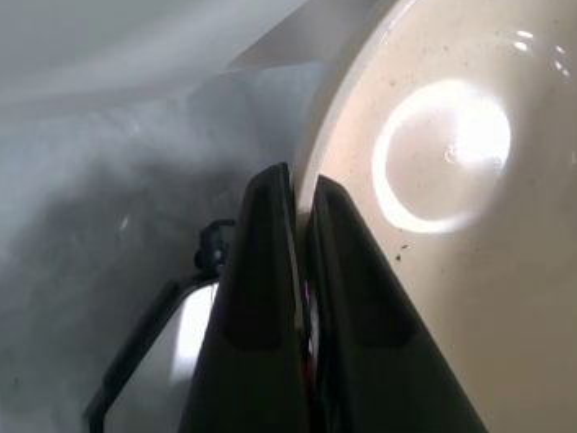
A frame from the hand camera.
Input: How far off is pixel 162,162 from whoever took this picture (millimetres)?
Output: 717 mm
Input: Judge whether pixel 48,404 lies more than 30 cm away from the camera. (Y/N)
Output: Y
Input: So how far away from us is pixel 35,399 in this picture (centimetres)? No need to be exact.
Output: 68 cm
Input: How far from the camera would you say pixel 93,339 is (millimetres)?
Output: 700 mm
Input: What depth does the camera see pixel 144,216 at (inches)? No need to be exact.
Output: 28 in
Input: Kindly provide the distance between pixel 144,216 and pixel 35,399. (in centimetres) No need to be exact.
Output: 28 cm
